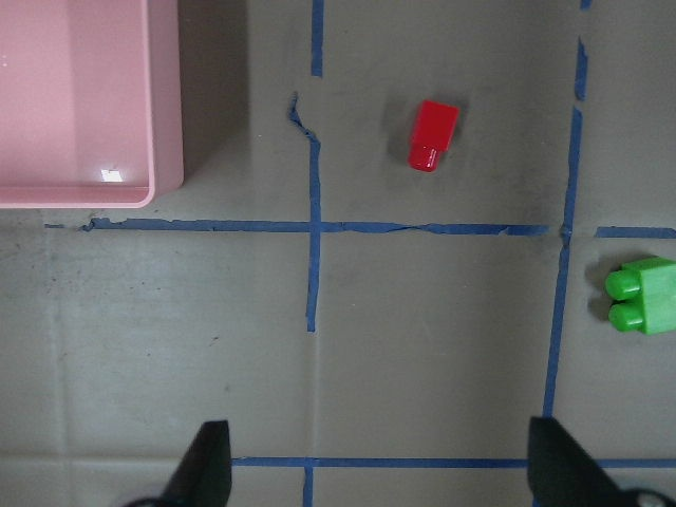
the green block horizontal side vs hand: right
jaw tips to the green block forward along the gripper's pointing direction (mm): 284
